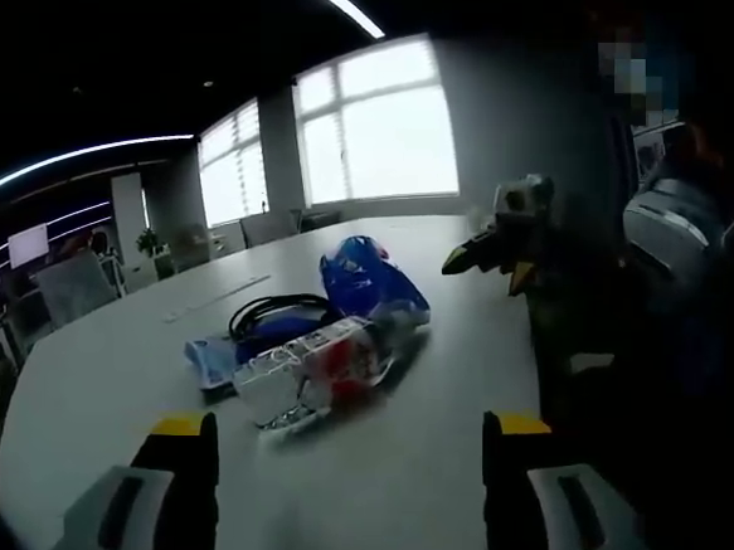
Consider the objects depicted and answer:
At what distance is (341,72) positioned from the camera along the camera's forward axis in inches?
94.67

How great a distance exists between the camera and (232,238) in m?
3.621

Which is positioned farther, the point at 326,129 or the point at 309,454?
the point at 326,129

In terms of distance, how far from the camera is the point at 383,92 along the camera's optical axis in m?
2.301

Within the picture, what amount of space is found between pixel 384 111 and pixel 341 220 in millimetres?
1315

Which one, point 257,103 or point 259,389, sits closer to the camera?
point 259,389

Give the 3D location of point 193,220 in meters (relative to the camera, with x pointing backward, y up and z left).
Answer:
(-4.298, 1.100, 3.333)

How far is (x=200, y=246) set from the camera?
260.8 centimetres

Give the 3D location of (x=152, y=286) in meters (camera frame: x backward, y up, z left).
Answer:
(-0.761, -0.028, 0.798)

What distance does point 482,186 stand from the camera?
6.901 feet

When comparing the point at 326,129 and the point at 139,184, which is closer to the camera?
the point at 326,129

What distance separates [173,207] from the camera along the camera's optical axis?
4462 mm

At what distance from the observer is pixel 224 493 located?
0.111 m

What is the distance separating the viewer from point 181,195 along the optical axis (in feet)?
14.003

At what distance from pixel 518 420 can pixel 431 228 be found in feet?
3.718

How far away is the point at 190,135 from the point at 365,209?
3.649 m

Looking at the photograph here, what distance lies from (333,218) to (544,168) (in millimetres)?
2173

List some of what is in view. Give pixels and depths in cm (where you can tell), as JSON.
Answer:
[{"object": "blue packet", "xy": [208, 358], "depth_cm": 24.4}, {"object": "clear plastic bottle", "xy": [317, 368]}, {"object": "coiled black cable", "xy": [278, 305]}, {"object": "blue bag", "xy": [367, 285], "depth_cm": 30.1}, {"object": "white table", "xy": [388, 490], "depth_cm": 12.1}, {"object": "seated person", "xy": [677, 263]}]
